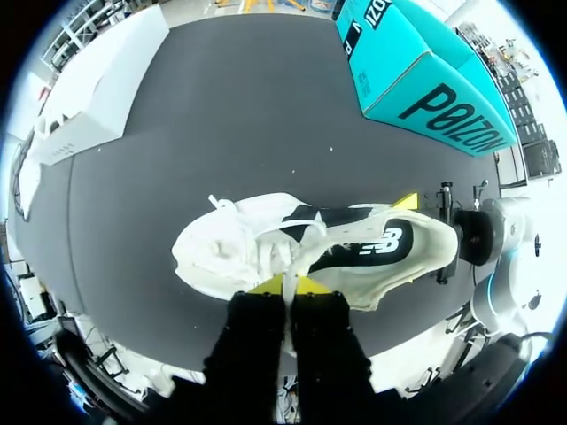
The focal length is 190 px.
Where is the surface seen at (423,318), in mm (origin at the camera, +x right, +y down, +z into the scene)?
(270, 218, 247)

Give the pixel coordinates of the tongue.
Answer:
(289, 265)

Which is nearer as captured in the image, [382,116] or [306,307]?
[306,307]

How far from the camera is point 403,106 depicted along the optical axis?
191 millimetres

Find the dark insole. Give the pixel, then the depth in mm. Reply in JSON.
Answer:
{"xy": [355, 256], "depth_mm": 193}

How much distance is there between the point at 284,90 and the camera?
0.230m

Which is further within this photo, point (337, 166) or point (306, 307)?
point (337, 166)

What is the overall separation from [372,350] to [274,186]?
12.66 inches

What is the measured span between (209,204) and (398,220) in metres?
0.227

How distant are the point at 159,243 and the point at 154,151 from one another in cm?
12.6

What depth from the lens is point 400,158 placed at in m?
0.247

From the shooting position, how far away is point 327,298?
0.087m

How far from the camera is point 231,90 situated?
8.71 inches

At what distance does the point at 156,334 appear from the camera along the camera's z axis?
0.628ft

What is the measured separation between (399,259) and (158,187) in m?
0.320

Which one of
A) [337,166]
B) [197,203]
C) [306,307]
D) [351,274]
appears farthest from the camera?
[337,166]

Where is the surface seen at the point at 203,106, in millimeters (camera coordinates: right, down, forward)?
(-117, -143, 216)

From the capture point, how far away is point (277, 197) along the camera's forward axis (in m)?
0.209

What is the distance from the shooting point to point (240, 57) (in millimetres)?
225
